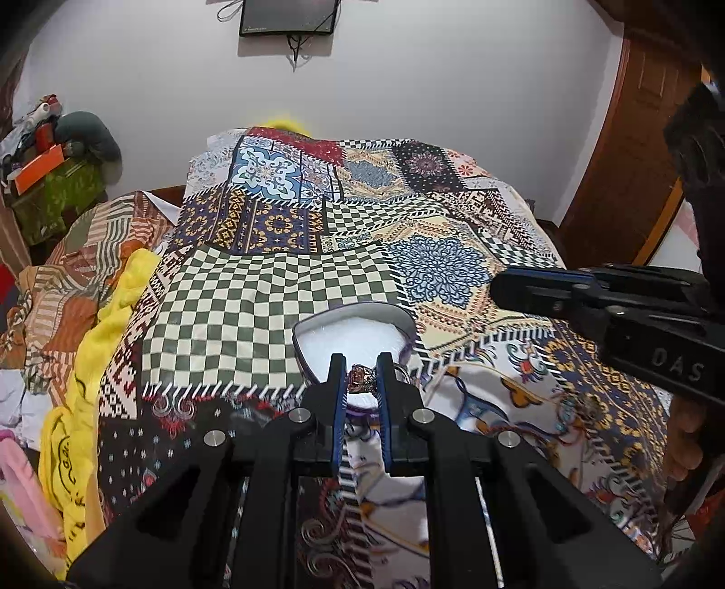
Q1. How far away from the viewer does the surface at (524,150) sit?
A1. ~54.1 inches.

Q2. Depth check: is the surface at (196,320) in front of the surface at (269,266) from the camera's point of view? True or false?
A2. True.

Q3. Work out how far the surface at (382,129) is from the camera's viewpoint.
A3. ~47.5 inches.

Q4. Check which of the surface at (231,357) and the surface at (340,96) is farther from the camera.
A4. The surface at (340,96).

